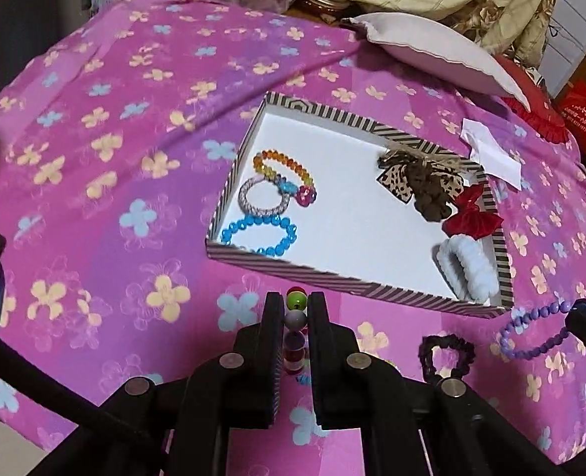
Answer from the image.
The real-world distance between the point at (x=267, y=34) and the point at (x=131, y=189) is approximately 448 mm.
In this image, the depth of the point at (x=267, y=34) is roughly 525 mm.
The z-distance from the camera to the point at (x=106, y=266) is 248 mm.
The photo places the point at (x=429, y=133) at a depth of 462 mm.
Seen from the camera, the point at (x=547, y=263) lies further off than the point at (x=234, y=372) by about 303 mm.
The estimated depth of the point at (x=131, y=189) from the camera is 292 mm.
